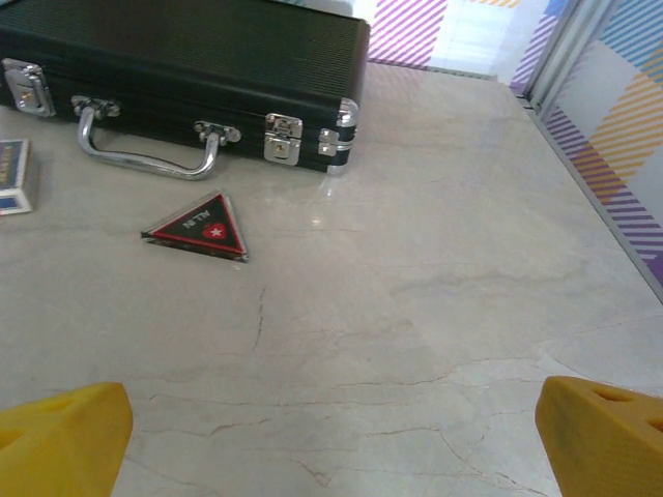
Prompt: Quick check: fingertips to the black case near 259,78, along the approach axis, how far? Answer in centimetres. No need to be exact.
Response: 26

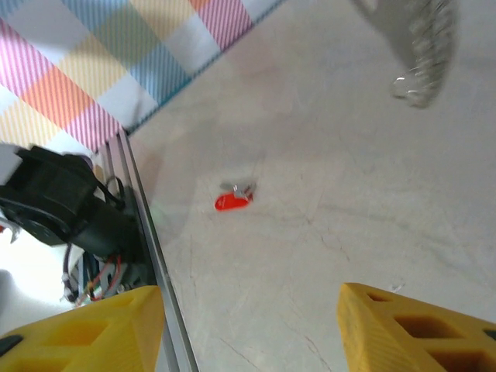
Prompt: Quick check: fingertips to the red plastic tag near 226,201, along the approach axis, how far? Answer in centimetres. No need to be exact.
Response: 24

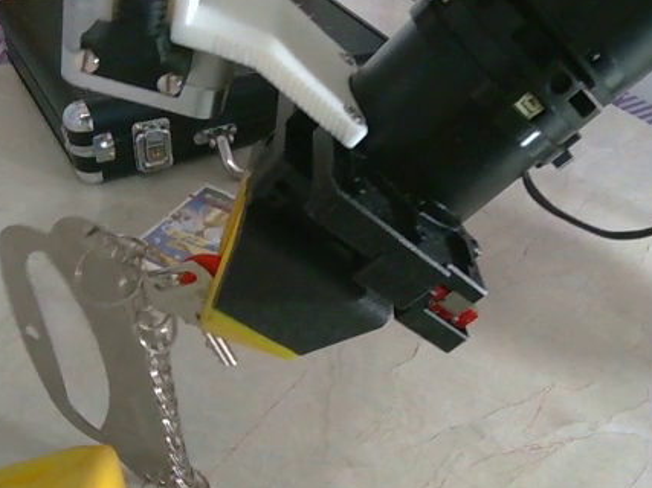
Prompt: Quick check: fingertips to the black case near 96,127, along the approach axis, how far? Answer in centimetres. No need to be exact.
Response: 34

